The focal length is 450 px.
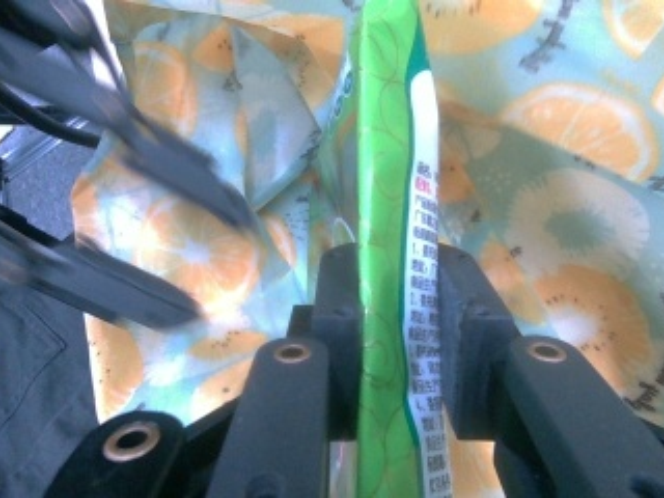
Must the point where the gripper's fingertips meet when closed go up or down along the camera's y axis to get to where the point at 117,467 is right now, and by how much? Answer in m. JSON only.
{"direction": "down", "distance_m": 0.019}

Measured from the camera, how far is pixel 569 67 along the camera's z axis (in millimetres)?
170

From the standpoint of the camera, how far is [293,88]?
22.1 cm

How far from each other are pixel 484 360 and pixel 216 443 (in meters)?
0.04

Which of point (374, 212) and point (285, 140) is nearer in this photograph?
point (374, 212)

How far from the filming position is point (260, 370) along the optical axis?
0.07 meters

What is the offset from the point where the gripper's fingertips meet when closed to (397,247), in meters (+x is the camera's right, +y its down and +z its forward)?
(-0.002, -0.007, -0.032)

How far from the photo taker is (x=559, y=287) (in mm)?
154

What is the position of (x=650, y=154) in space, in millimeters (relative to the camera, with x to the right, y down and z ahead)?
(112, -33, 154)

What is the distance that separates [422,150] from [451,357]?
0.126 ft

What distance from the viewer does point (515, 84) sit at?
0.576 feet

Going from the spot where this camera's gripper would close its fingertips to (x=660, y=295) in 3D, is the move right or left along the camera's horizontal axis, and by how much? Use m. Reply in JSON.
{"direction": "right", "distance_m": 0.097}

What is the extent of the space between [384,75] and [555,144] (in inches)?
4.29

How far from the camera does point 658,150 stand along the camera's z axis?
0.500 ft

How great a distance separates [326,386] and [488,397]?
0.03 metres

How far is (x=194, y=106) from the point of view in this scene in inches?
9.27

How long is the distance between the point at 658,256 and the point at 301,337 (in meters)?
0.13

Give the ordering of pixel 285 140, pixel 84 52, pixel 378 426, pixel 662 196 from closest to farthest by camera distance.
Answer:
pixel 378 426
pixel 84 52
pixel 662 196
pixel 285 140

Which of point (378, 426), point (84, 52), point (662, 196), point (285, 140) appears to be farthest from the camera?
point (285, 140)

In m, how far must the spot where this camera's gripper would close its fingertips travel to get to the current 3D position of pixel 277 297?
0.09

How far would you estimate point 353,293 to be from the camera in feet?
0.26

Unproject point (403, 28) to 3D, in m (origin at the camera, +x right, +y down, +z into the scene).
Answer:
(0.014, -0.043, 0.087)

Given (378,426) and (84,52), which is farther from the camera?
(84,52)

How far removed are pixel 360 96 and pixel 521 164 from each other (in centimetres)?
10.2

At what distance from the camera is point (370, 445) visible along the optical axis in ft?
0.24

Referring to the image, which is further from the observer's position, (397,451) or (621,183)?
(621,183)

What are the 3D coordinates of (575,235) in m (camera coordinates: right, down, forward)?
(0.085, -0.005, 0.152)
